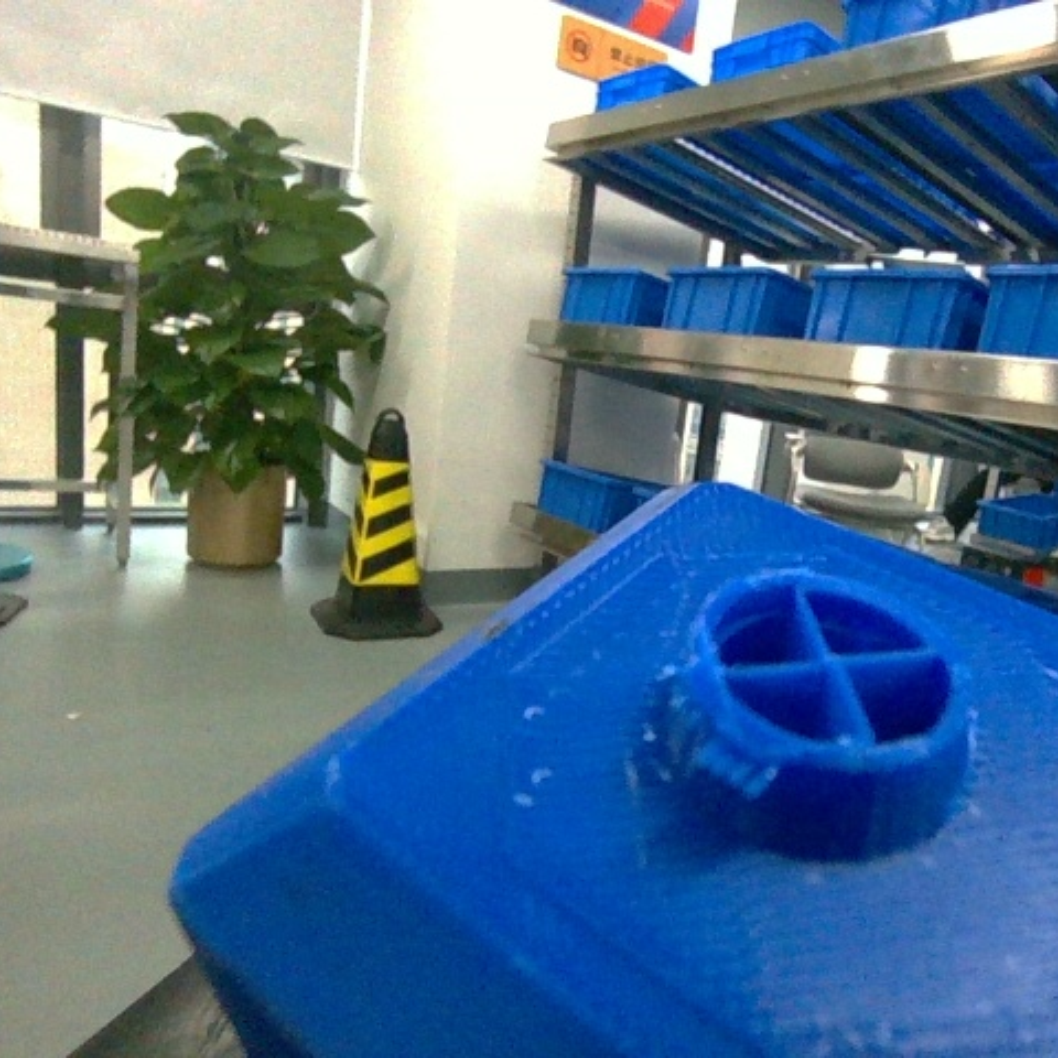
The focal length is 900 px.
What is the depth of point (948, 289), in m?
1.59
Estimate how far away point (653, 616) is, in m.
0.09
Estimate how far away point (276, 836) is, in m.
0.07
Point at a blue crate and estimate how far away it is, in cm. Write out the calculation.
Location: (876, 307)
Endpoints: (894, 344), (897, 269)
Span in the image = √((897 - 894)² + (344 - 269)²) = 75 px
Actual span ≈ 14.5 cm
Distance from the camera = focal length · actual span / span in the image = 900 · 14.5 / 75 = 174.0 cm
